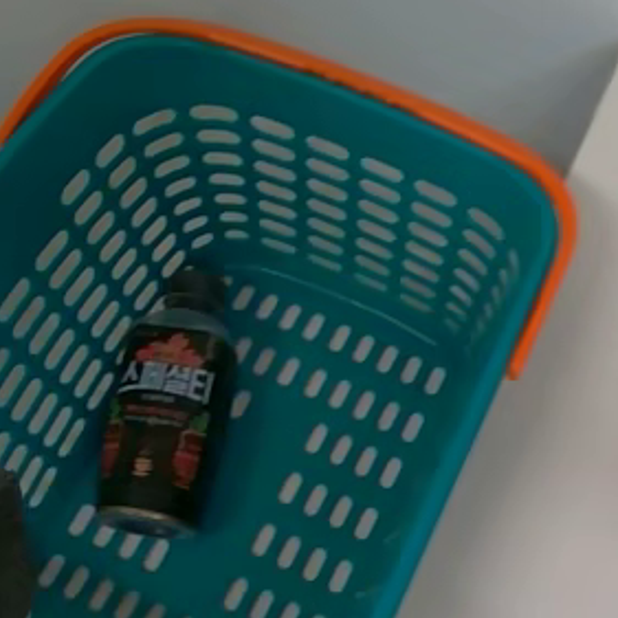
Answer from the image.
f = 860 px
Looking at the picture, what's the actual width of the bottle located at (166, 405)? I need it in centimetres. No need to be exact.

Probably around 7 centimetres.

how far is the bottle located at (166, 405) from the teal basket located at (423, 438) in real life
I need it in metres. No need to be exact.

0.17 metres or so.

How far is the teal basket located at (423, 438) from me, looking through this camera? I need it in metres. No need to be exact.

The depth is 0.57 metres.

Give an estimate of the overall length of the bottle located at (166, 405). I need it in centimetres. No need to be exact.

I'd guess 17 centimetres.

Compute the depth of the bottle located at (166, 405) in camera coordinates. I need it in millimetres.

The bottle located at (166, 405) sits about 503 millimetres away.

